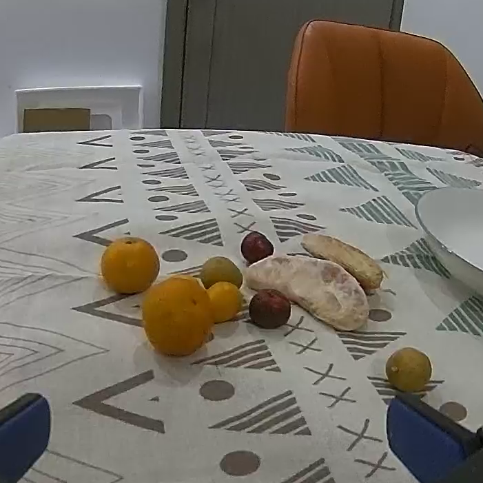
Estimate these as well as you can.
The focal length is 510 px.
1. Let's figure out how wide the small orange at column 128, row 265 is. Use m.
Approx. 0.038 m
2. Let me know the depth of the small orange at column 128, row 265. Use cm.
Approx. 32.1 cm
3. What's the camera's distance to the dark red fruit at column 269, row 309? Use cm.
Approx. 30.9 cm
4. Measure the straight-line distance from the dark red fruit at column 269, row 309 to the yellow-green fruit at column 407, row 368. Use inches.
Approx. 3.6 in
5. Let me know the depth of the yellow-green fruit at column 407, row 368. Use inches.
Approx. 10.3 in
